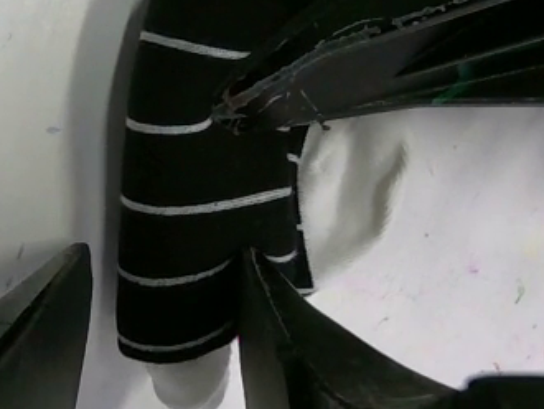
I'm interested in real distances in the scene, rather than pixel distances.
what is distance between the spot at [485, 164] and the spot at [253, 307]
About 121 mm
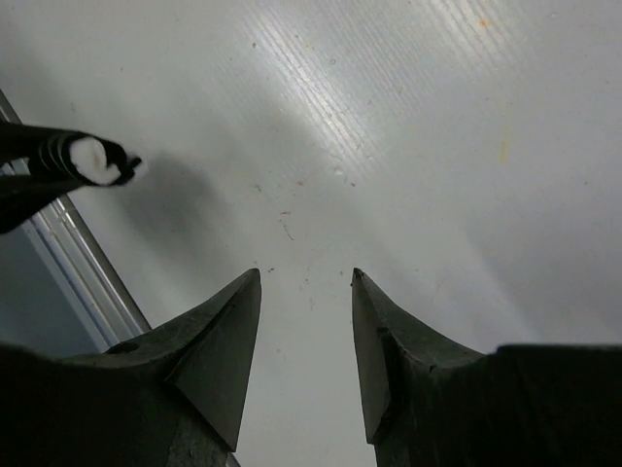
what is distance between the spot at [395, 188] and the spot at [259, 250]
About 126 mm
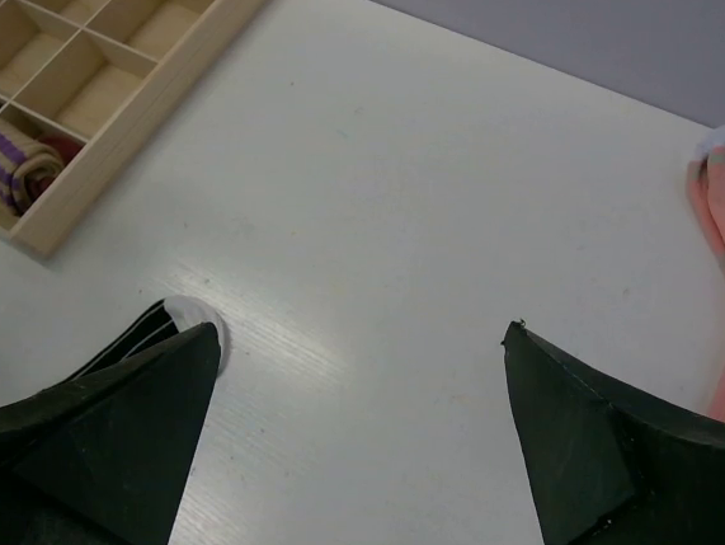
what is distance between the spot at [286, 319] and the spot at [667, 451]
About 398 mm
